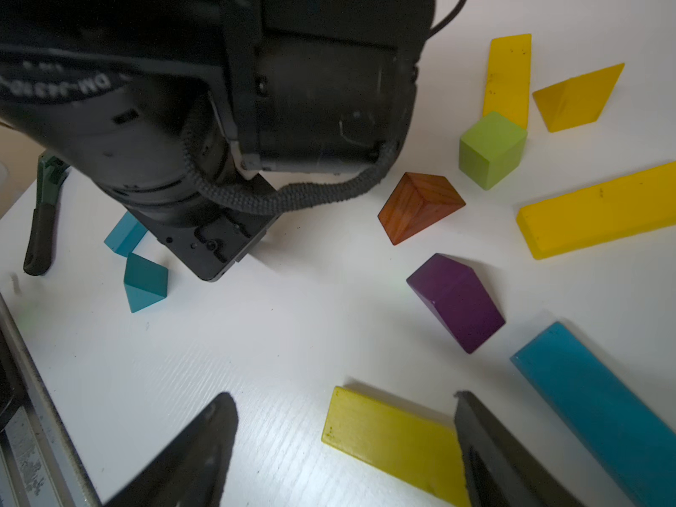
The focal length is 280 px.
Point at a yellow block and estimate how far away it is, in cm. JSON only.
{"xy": [670, 194], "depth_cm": 15.5}
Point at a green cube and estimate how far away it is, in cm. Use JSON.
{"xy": [492, 143], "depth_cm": 18.6}
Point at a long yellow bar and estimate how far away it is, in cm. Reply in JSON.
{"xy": [507, 78], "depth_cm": 22.3}
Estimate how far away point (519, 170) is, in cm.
20.6
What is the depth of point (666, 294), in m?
0.15
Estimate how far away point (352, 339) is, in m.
0.20
